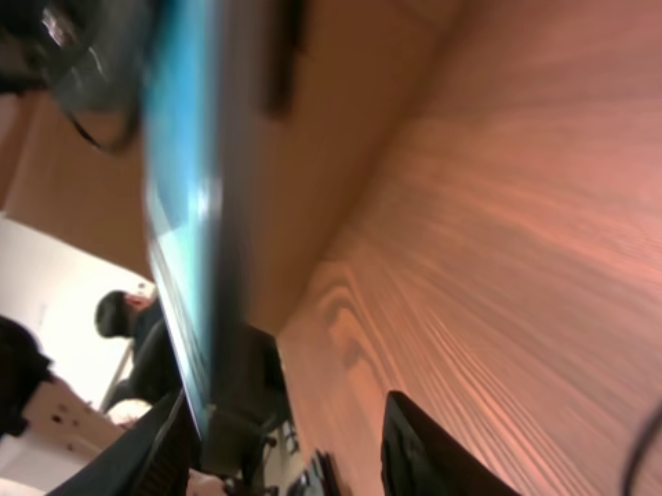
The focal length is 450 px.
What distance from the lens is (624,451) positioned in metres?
0.286

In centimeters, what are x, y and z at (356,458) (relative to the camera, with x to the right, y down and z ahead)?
(2.8, 24.2, 51.8)

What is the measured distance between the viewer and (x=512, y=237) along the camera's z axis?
17.76 inches

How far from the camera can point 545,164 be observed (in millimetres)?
453

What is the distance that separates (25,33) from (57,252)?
2638 mm

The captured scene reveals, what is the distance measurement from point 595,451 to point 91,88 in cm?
34.3

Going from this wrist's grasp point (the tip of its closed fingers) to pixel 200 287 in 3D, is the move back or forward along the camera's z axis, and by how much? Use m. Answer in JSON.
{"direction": "back", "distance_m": 0.035}

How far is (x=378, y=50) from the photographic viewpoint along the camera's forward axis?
80.0 cm

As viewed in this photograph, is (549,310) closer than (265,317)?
Yes

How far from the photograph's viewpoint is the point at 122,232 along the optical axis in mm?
822

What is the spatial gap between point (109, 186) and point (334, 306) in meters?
0.470

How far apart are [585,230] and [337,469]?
1.255ft

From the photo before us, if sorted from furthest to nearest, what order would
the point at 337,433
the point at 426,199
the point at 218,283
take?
the point at 426,199 → the point at 337,433 → the point at 218,283

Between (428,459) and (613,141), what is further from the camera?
(613,141)

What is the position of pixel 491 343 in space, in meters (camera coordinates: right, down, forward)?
(0.143, 0.086, 0.416)

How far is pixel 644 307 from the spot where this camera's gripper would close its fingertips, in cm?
30.6

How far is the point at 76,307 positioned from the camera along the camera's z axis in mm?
2431

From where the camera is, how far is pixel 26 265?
232.9cm

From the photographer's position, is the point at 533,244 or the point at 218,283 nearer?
the point at 218,283

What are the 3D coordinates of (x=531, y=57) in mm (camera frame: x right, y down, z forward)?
(238, -228, 554)

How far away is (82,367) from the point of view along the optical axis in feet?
8.306

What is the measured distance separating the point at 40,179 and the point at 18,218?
91 millimetres

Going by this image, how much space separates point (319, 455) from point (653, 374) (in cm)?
39.2

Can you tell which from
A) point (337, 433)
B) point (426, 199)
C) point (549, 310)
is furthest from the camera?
point (426, 199)

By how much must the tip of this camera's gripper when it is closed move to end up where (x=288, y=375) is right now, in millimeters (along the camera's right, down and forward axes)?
(-68, 195, 708)

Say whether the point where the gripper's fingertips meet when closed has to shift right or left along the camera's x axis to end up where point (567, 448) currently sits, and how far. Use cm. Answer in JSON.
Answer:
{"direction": "right", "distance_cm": 16.8}

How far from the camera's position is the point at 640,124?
37.9 centimetres
